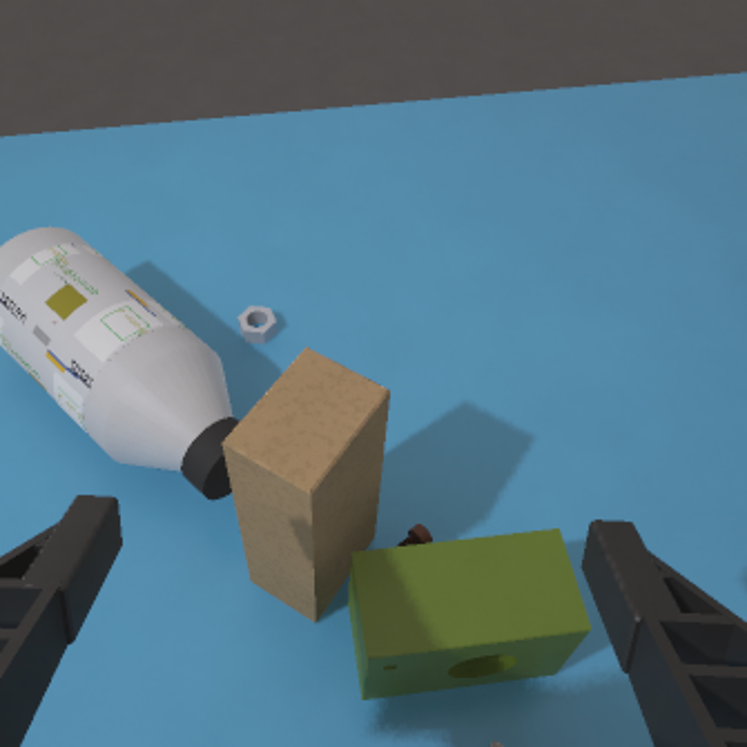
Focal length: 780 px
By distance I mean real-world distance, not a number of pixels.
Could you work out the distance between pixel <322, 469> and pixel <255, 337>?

16.4 cm

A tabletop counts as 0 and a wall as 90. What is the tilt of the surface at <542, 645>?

89°

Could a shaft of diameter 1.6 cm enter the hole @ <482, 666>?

yes

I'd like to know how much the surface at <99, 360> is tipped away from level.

26°

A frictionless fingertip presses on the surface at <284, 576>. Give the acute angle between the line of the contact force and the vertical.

90°

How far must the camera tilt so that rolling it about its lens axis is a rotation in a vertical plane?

52°

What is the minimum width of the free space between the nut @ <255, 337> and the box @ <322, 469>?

8.7 cm

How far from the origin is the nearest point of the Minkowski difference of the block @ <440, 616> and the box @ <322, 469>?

0.6 cm

